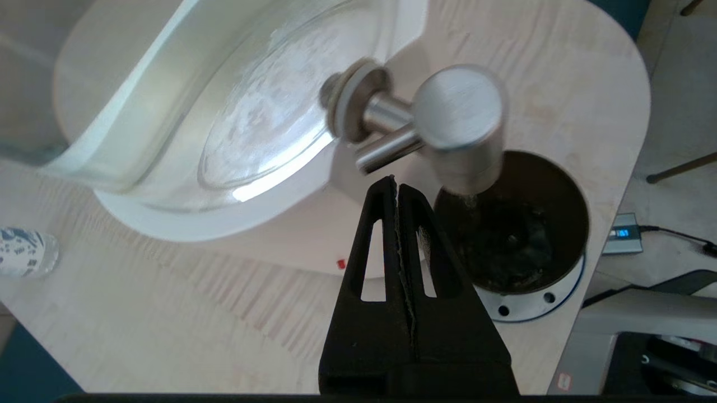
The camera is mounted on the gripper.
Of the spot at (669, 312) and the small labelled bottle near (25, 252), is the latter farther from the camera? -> no
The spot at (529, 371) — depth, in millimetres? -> That's 302 millimetres.
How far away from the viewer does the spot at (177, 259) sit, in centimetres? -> It's 47.0 centimetres away.
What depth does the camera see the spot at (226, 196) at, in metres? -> Somewhere near 0.158 metres.
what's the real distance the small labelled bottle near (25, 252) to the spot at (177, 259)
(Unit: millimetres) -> Somewhere around 229 millimetres.
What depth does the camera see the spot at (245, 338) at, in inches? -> Estimated at 16.0 inches.
